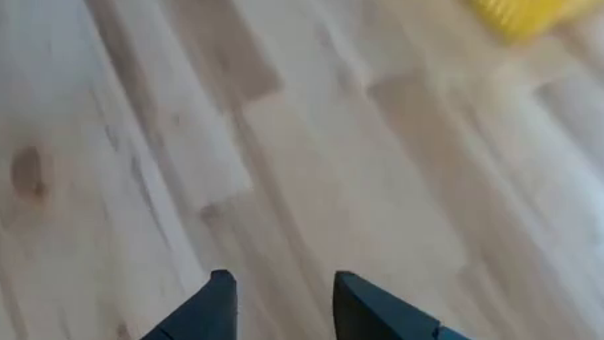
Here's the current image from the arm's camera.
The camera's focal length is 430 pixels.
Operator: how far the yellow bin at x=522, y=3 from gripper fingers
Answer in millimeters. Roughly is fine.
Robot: approx. 246 millimetres
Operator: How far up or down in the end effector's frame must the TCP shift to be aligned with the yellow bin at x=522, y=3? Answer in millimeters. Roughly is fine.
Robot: up by 84 millimetres
